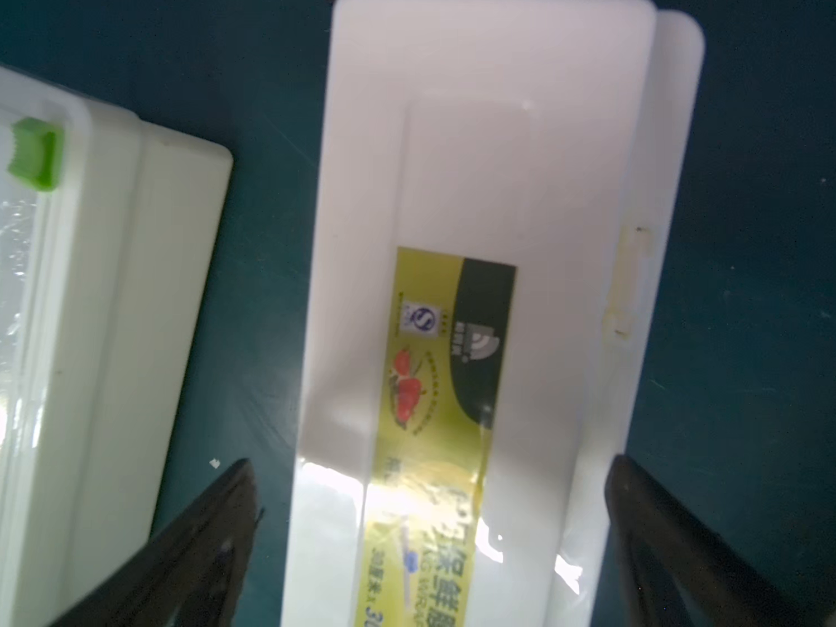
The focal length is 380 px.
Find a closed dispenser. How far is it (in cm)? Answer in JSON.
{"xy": [466, 161], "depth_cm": 8.7}
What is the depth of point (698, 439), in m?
0.16
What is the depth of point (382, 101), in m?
0.09
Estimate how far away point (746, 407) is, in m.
0.16
